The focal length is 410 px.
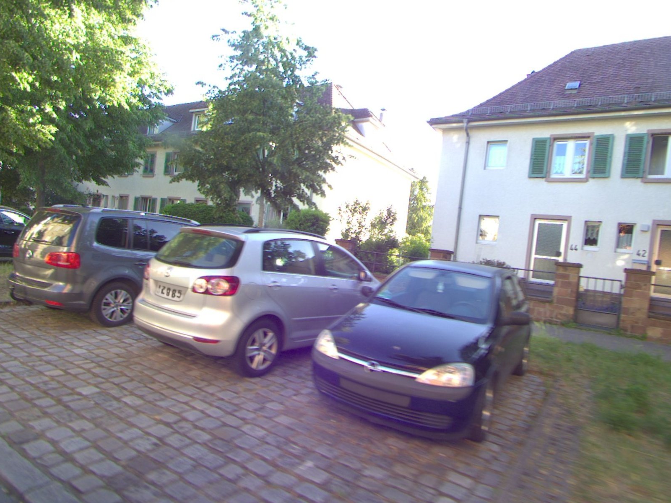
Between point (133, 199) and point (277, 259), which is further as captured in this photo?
point (133, 199)

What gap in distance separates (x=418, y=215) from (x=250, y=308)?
34.6 m

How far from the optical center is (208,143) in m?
9.86

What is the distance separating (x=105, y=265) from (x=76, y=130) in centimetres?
1600

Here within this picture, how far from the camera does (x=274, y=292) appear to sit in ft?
15.1

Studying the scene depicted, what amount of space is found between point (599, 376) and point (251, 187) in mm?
8273

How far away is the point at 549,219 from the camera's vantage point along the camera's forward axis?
13985mm

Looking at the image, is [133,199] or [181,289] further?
[133,199]

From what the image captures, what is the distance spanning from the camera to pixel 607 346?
720 cm

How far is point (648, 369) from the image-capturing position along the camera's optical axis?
563 cm

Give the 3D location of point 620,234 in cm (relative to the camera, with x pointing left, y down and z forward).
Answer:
(-921, -53, 1297)

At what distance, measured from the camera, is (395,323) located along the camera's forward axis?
3644mm

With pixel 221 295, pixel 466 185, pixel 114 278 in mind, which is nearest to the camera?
pixel 221 295

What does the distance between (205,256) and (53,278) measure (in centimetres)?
231

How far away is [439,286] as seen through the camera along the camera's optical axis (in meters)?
5.31

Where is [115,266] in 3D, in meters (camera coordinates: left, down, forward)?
(3.08, 0.21, 5.98)

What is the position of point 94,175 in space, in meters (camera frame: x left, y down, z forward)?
(11.59, -3.50, 20.61)

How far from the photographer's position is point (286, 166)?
33.7 feet

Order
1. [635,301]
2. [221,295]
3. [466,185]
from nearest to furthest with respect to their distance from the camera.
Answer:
[221,295] → [635,301] → [466,185]

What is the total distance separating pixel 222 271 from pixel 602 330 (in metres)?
9.47

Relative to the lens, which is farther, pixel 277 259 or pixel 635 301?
pixel 635 301

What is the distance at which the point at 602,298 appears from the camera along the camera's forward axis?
1286 centimetres

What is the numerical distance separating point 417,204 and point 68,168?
27177 millimetres
